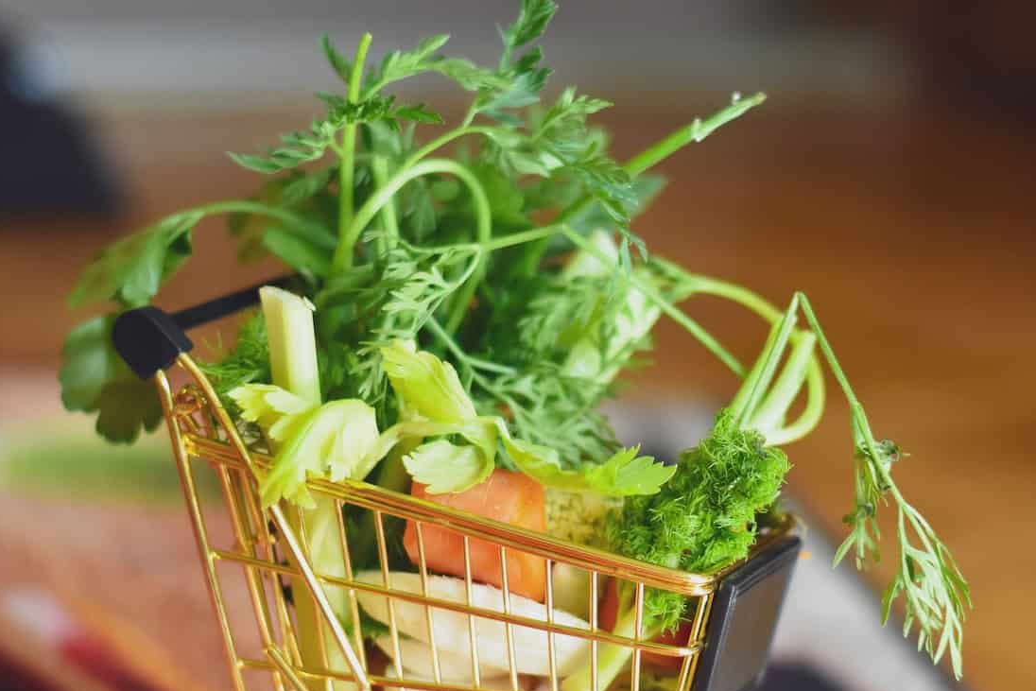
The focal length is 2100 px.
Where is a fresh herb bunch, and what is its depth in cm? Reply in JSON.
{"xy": [700, 511], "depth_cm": 39.4}
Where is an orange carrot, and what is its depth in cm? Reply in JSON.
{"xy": [486, 555], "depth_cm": 40.9}
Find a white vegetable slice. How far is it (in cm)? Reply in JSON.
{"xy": [486, 630], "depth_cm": 41.0}
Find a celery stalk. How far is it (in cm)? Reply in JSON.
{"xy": [324, 511], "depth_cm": 41.0}
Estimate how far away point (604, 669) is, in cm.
41.7
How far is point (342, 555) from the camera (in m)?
0.415
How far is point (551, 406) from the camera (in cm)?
43.5
